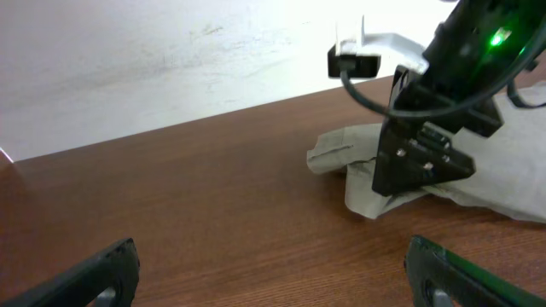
How far should the hand move laterally to line up with the grey garment at <503, 188>?
Answer: 24.1 cm right
Along the approach direction, how far is the grey garment at <503, 188> past the fingertips?
Answer: 17.2 cm
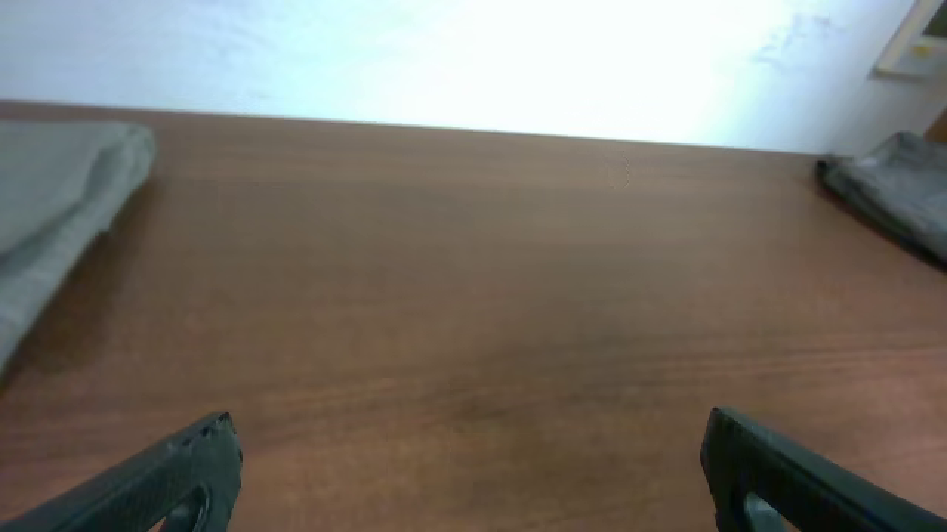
How far should the hand move laterally to line up with the grey garment at <74, 164>?
Answer: 28.2 cm left
Along the approach direction, how far is the grey garment at <74, 164> past the fingertips?
Answer: 26.1 cm
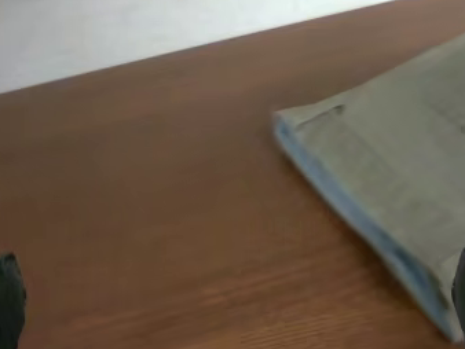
How far should the hand move laterally to line up with the grey garment at <453, 129>?
Answer: 16.6 cm right
Along the approach direction, how far is the grey garment at <453, 129> past the fingertips?
Answer: 24.0 cm
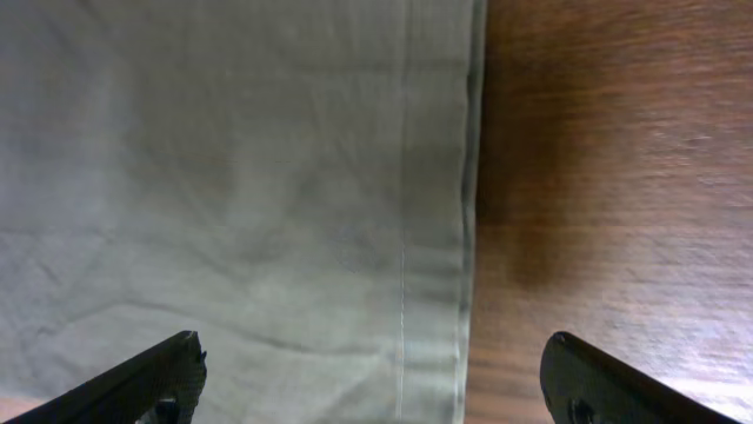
How far should the hand move laterally to line up with the grey garment at <239, 136>?
Answer: 5.1 cm left
Along the approach direction, how far is the grey garment at <239, 136> past the fingertips?
Answer: 7.2 cm
